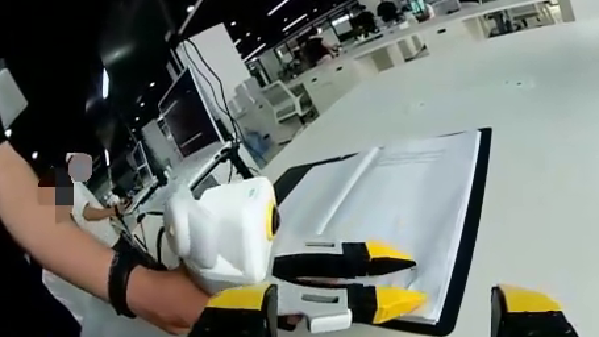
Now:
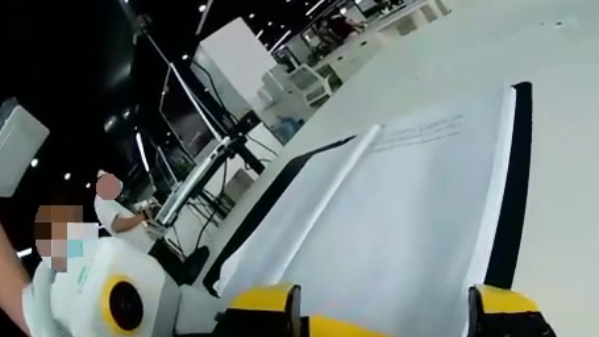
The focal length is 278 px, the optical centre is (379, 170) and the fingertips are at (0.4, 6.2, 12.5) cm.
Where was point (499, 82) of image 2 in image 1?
[469, 125]
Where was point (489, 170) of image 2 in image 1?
[459, 193]
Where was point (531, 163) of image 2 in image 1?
[485, 192]
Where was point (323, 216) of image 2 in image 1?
[339, 210]
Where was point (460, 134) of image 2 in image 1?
[443, 161]
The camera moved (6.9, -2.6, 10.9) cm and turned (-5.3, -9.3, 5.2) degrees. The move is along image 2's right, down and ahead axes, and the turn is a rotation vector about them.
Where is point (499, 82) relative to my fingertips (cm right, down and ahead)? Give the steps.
Match in image 1: (469, 125)
Lens distortion: too large to triangulate
Depth by eye ~ 28.7 cm
Right of the camera ~ 13.7 cm
Down from the camera ~ -10.1 cm
Offset = (right, down, depth) - fingertips = (13.7, -10.1, 28.7) - (0.4, 6.2, 12.5) = (13.3, -16.3, 16.2) cm
Between the fingers? no
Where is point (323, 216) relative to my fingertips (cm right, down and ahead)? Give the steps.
Match in image 1: (339, 210)
Lens distortion: small
Corrected for the turn = (339, 210) rotated by (5.3, 9.3, -5.2) degrees = (387, 185)
Disparity in x = 387 - 323 = 64 px
Pixels from centre = 387 - 379 = 8 px
Depth = (focal length * move right - pixels from centre * move ahead) / disparity = (278 * 6.9 - 8 * 10.9) / 64 = (1918.2 - 87.2) / 64 = 1831 / 64 = 28.6 cm
Right of the camera ~ -6.0 cm
Down from the camera ~ 4.9 cm
Offset = (right, down, depth) - fingertips = (-6.0, 4.9, 28.6) - (0.4, 6.2, 12.5) = (-6.4, -1.3, 16.1) cm
Between the fingers? no
